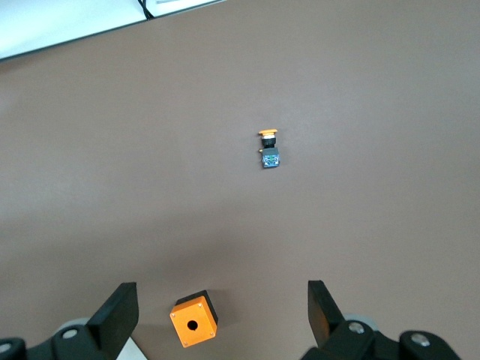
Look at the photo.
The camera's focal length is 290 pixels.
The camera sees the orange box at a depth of 23.1 inches.
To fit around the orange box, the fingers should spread 3.3 inches.
